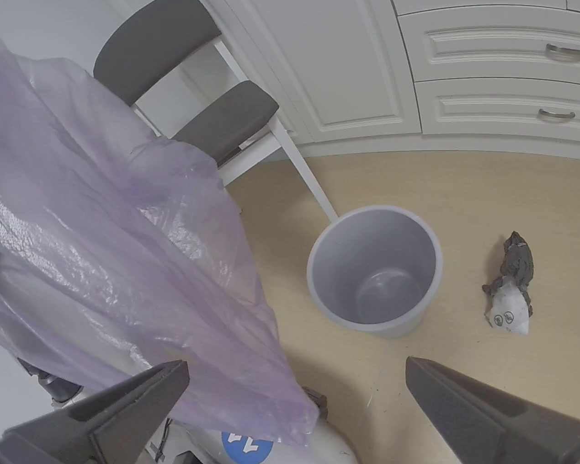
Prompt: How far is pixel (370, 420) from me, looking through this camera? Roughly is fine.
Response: Looks like 42cm.

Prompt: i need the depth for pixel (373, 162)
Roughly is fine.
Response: 83cm from the camera.

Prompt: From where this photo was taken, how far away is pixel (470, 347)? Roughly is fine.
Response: It's 40cm away.

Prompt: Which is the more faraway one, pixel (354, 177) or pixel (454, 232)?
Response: Probably pixel (354, 177).

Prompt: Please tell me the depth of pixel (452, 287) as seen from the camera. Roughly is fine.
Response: Somewhere near 48cm.

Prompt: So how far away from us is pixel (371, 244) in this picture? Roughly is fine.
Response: Roughly 51cm.

